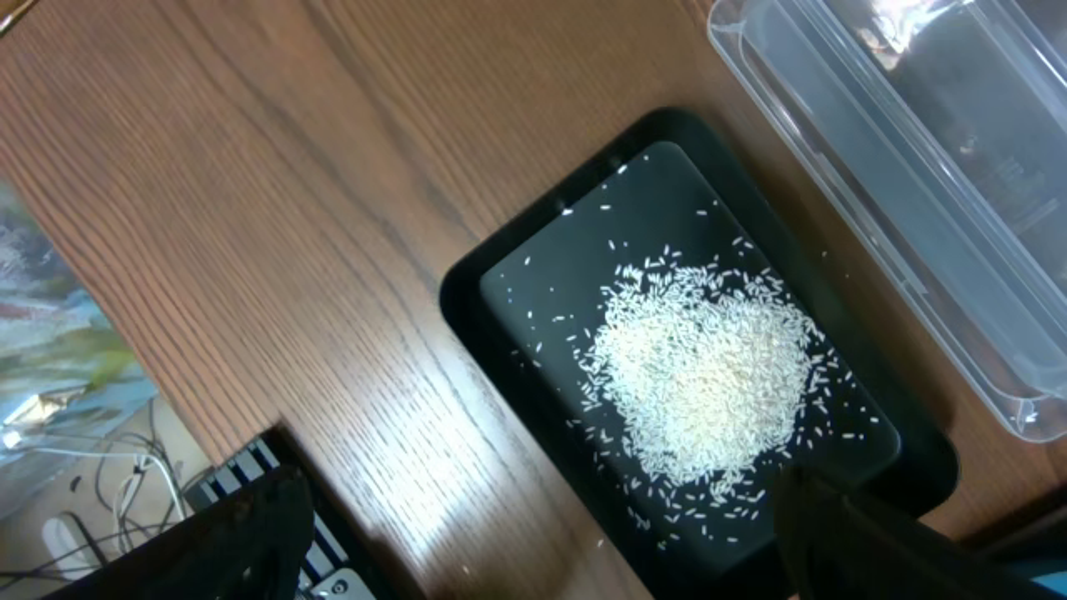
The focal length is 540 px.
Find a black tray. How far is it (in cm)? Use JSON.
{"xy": [661, 192], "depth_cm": 34.2}
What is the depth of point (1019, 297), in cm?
31.8
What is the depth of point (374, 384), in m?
0.38
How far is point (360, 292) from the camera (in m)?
0.37
